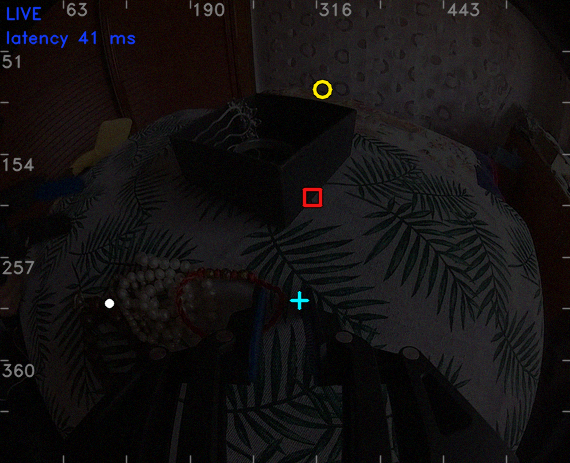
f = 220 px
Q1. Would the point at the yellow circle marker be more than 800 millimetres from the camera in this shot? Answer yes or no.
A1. Yes.

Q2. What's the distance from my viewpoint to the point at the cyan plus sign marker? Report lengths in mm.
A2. 130 millimetres.

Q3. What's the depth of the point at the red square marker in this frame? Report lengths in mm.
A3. 180 millimetres.

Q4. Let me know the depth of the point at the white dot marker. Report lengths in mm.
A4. 116 millimetres.

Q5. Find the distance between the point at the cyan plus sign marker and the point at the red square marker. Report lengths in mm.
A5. 87 millimetres.

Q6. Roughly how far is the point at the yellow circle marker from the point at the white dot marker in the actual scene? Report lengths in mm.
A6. 2190 millimetres.

